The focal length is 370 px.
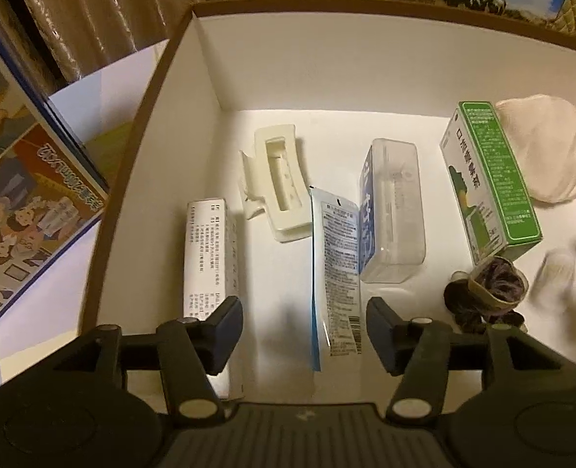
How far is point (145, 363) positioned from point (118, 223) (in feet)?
0.277

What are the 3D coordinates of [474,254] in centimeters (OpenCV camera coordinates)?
(13.5, 1.6, 23.9)

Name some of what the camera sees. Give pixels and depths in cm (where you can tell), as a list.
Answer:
- clear plastic case [392,209]
- long white carton [209,267]: 21.8 cm
- white printed tube [334,276]: 22.4 cm
- cream hair clip [277,184]: 25.7 cm
- small white pill bottle [557,267]: 21.5 cm
- brown-rimmed white box [363,61]: 24.8 cm

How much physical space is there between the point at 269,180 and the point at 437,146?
147mm

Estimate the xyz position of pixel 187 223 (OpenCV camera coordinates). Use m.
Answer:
(-0.065, -0.007, 0.230)

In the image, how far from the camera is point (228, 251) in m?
0.233

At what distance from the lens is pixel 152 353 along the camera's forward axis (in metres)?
0.094

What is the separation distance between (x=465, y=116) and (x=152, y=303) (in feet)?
0.785

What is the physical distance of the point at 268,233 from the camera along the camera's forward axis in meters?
0.267

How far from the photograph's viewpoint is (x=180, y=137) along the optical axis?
0.733ft

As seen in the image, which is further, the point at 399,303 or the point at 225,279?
the point at 399,303

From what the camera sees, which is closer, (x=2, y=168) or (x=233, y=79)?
(x=2, y=168)

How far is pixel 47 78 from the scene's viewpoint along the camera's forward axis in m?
1.074

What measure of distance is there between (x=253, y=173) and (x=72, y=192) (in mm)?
139

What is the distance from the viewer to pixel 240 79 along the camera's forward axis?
0.911 feet

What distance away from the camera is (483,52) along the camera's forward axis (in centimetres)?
21.8

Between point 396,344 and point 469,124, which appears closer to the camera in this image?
point 396,344

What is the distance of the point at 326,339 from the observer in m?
0.209
